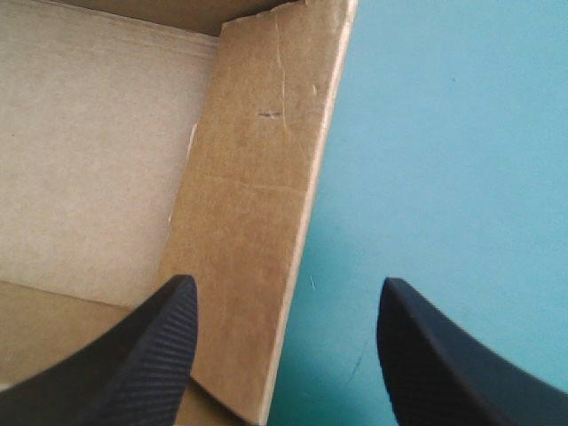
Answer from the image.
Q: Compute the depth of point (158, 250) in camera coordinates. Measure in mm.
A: ~270 millimetres
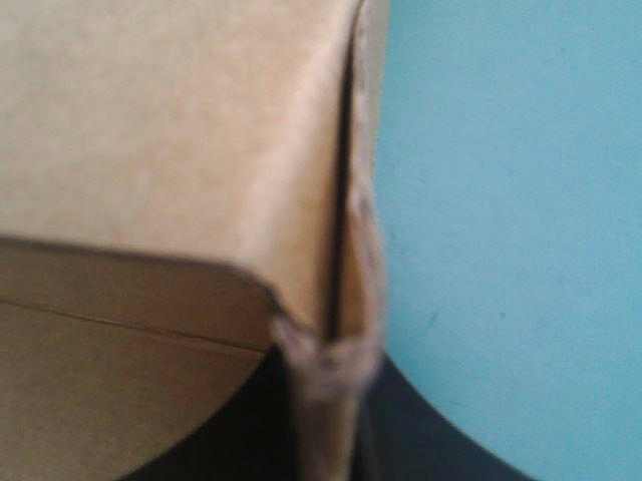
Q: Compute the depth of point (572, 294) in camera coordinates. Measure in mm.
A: ~266 millimetres
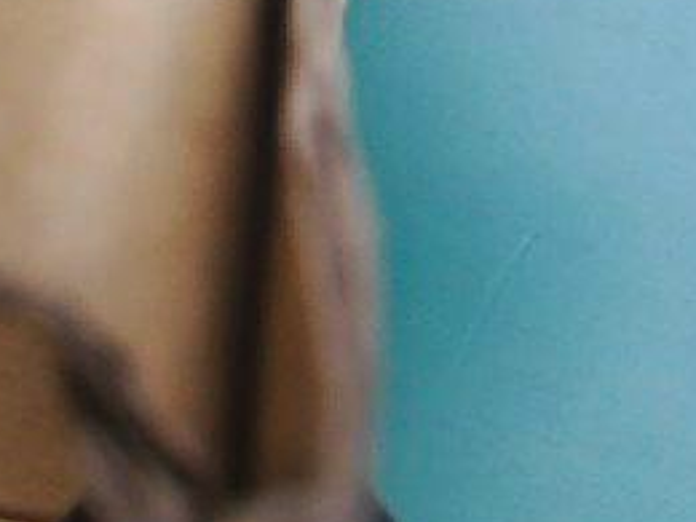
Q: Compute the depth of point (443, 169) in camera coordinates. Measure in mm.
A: ~218 millimetres
